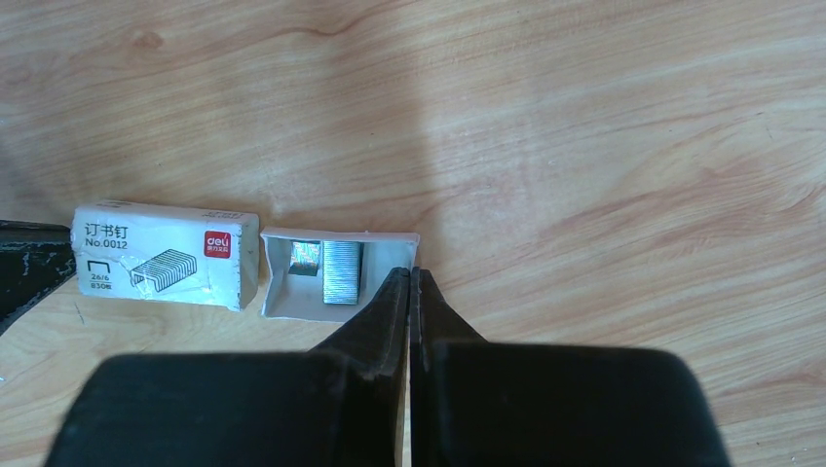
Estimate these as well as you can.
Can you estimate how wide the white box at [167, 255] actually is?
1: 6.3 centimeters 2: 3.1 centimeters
2
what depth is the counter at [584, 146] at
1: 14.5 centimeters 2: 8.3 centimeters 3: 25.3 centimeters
1
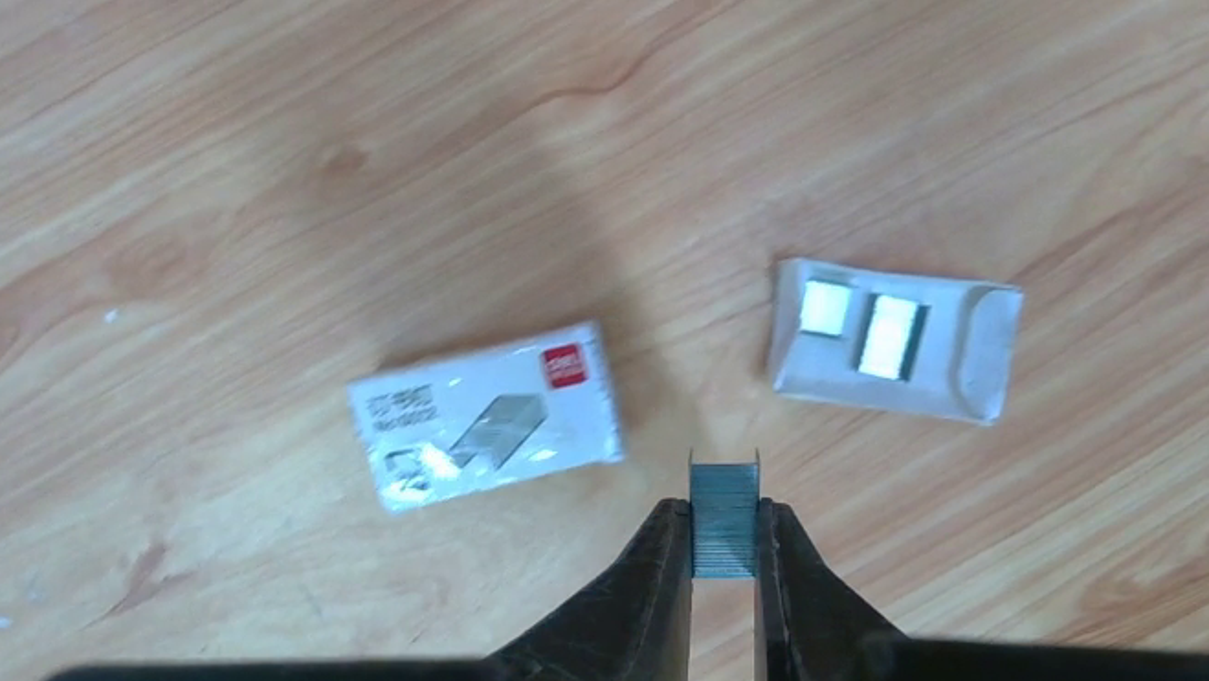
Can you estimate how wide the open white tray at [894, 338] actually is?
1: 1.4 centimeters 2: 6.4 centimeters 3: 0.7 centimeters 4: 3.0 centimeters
4
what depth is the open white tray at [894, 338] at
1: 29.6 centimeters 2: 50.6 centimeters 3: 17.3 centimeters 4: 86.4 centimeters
3
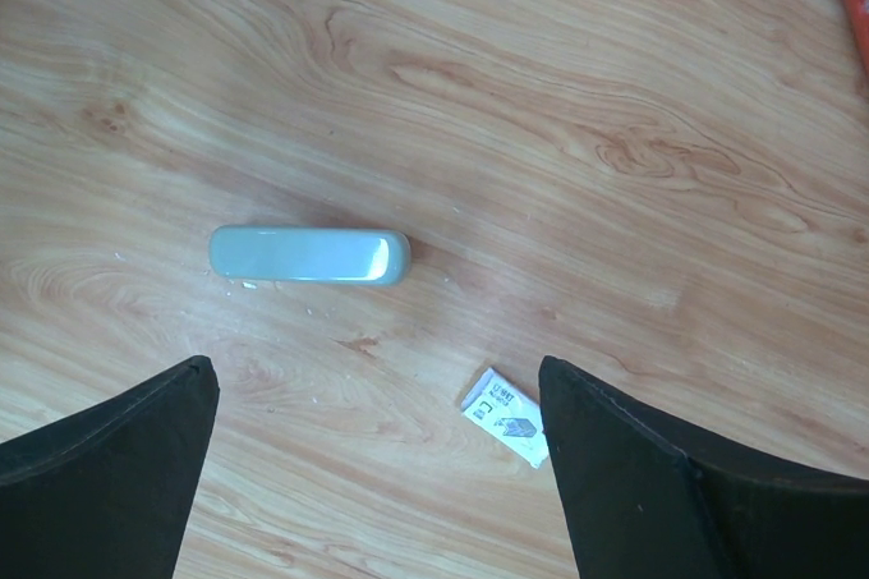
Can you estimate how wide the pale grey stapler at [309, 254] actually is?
2.7 centimeters
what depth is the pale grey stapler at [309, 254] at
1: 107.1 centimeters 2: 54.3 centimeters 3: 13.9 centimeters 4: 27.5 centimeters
4
